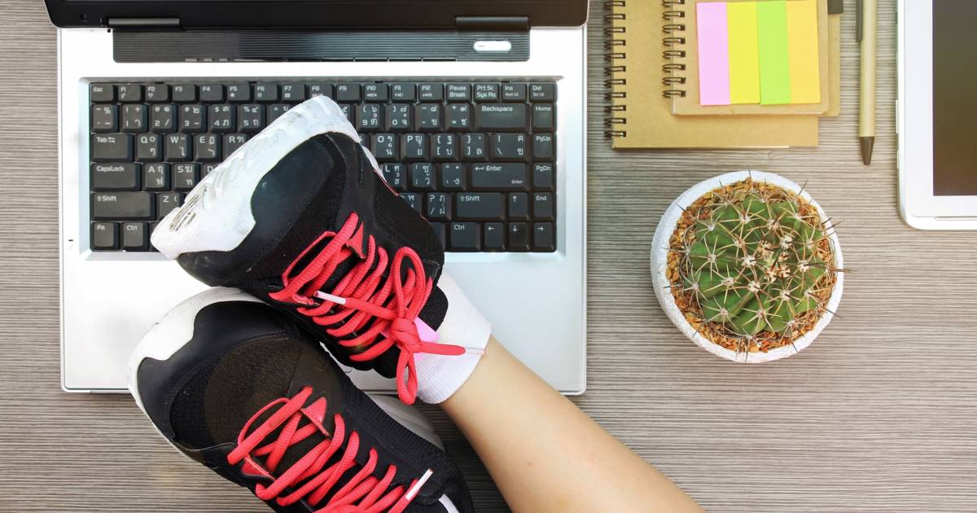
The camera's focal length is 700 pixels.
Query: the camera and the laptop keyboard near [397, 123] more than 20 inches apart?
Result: No.
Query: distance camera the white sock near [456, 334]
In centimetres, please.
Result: 44.0 centimetres.
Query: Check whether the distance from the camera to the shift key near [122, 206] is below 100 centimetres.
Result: Yes.
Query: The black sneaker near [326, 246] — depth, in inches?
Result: 16.6 inches.
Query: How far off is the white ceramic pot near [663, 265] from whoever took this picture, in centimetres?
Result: 42.8 centimetres.
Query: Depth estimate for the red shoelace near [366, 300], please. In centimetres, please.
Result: 43.6 centimetres.
